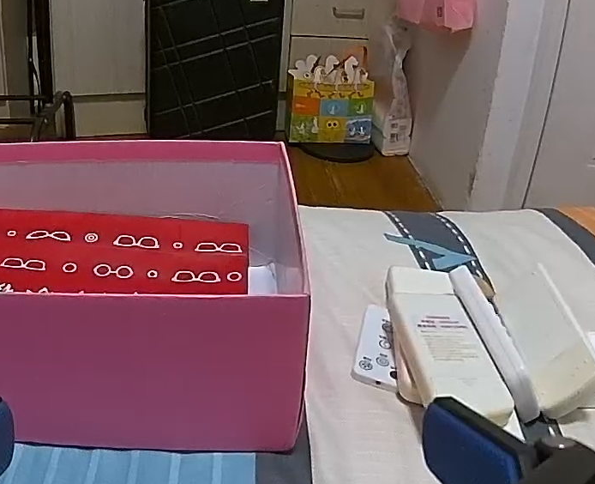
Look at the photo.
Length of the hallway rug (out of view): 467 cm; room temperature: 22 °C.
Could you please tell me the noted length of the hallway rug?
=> The hallway rug's noted length is 467 cm.
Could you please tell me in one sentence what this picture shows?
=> The picture shows an open pink box with a red patterned item inside it, next to a group of mostly white objects on a fabric-covered surface in a room.
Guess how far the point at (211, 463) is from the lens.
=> 34.1 centimetres
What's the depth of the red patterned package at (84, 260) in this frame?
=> 44.3 centimetres
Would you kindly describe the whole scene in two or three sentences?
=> An open pink box holding a red item printed with white glasses shapes sits on a patterned cloth, with several whitish objects gathered to its right. Behind it, a colourful bag and a dark panel stand near pale cabinets on a wooden floor. Dark blue and black parts, probably of the gripper, reach in at the bottom edge.
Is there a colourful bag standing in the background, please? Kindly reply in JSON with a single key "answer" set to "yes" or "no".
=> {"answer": "yes"}
